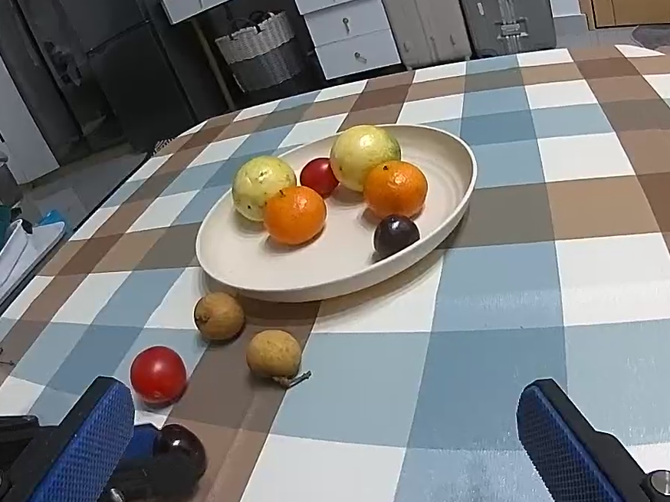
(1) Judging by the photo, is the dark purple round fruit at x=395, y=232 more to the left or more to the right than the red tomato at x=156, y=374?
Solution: Right
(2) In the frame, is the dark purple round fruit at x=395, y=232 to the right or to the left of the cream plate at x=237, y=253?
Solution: Right
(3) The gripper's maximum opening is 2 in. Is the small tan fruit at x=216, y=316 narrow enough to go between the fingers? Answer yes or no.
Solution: Yes
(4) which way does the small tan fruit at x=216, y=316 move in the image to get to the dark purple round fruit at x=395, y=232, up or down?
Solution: Up
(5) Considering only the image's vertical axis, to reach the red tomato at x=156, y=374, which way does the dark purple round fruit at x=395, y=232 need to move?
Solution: Down
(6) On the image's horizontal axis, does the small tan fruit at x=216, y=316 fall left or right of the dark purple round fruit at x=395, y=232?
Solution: Left
